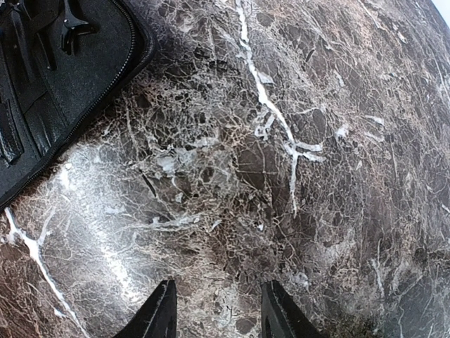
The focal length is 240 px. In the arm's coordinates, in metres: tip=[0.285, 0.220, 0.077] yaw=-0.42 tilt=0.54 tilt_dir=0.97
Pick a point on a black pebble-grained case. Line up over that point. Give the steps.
Black pebble-grained case: at (71, 52)
Going straight down, the gripper lands at: (209, 253)
Gap right in the image ≈ -0.100 m
Gap up in the image ≈ 0.139 m
Image right, in the arm's axes = (cos(yaw), sin(yaw)) = (cos(-0.42), sin(-0.42)) = (0.913, -0.408)
Image up, in the arm's axes = (-sin(yaw), cos(yaw)) = (0.408, 0.913)
Move = gap right · image right + gap up · image up = -0.100 · (0.913, -0.408) + 0.139 · (0.408, 0.913) = (-0.035, 0.168) m
New position = tip + move = (0.285, 0.220) + (-0.035, 0.168) = (0.250, 0.388) m
Distance to move = √((-0.035)² + 0.168²) = 0.172 m
Lined up before the move (within 0.02 m)? 0.172 ≥ 0.02, so no
